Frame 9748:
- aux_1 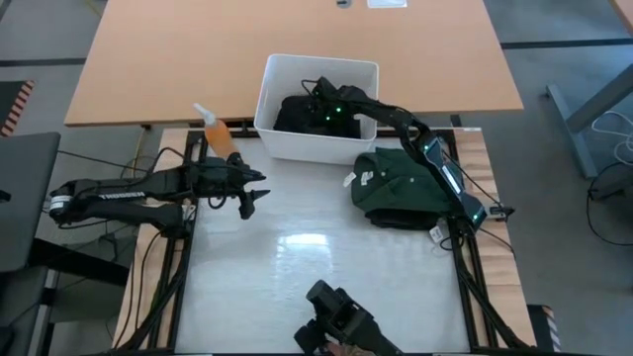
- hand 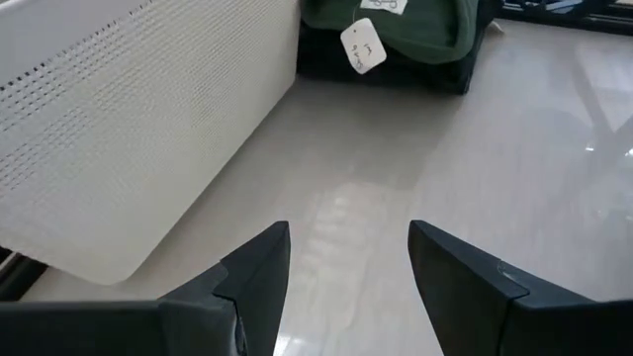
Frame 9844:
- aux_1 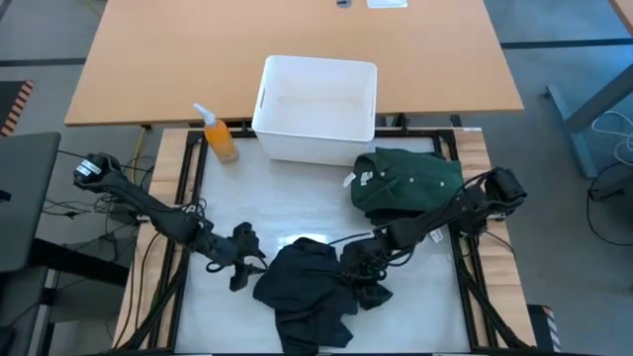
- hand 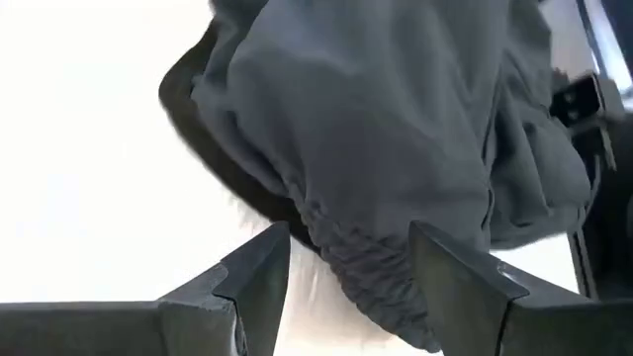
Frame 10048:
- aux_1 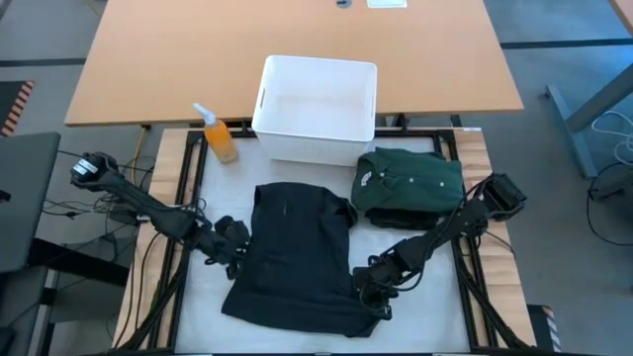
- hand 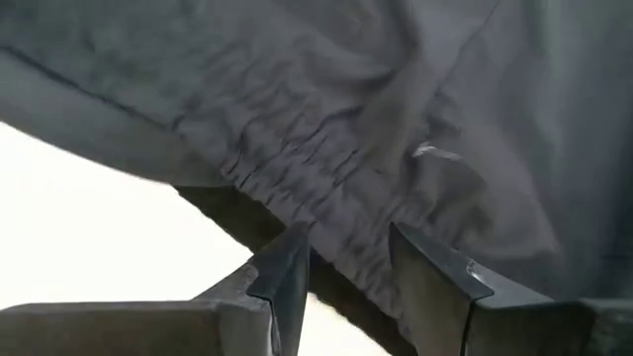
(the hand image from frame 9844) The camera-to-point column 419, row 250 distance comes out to 9 centimetres.
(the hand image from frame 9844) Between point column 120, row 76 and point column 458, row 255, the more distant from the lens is point column 120, row 76.
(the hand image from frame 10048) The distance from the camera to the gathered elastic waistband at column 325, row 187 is 16 centimetres.
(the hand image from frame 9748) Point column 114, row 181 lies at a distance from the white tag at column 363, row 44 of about 26 centimetres.
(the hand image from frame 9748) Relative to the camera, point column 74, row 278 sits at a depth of 29 centimetres.
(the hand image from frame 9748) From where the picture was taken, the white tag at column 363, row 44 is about 33 centimetres away.
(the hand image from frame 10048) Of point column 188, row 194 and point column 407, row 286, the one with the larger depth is point column 188, row 194.
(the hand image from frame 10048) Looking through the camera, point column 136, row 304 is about 4 centimetres away.
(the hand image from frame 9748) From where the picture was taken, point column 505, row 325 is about 6 centimetres away.
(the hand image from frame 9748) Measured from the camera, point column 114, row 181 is 23 centimetres away.
